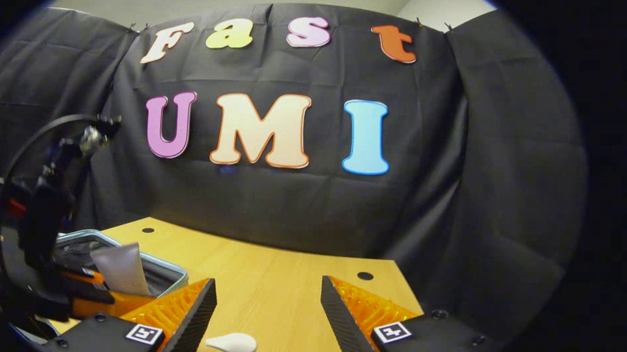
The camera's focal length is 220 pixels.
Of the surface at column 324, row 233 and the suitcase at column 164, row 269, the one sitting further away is the surface at column 324, row 233.
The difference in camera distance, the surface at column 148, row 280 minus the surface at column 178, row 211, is -39.0 centimeters.
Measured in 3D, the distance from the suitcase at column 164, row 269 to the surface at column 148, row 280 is 6.8 centimeters.
